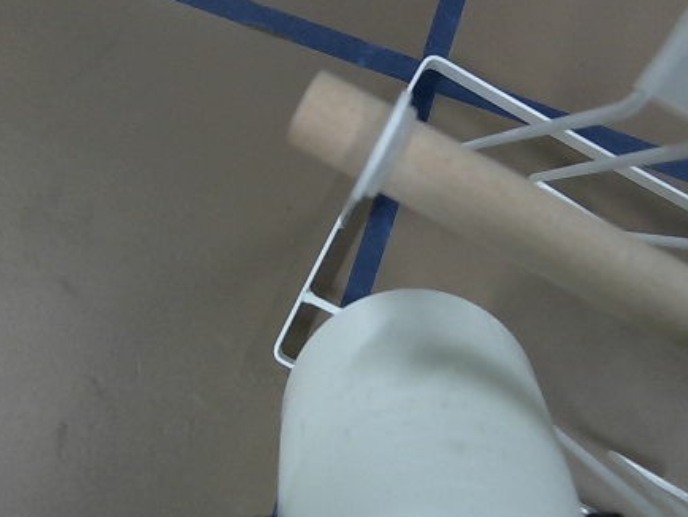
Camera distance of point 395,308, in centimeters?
Around 18.9 cm.
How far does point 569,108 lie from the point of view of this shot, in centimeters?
28.8 cm from the camera.
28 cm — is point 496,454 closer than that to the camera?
yes
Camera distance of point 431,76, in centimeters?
Roughly 28.6 cm from the viewpoint.
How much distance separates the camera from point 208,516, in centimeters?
That's 29.1 cm.
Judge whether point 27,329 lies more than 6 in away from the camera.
yes
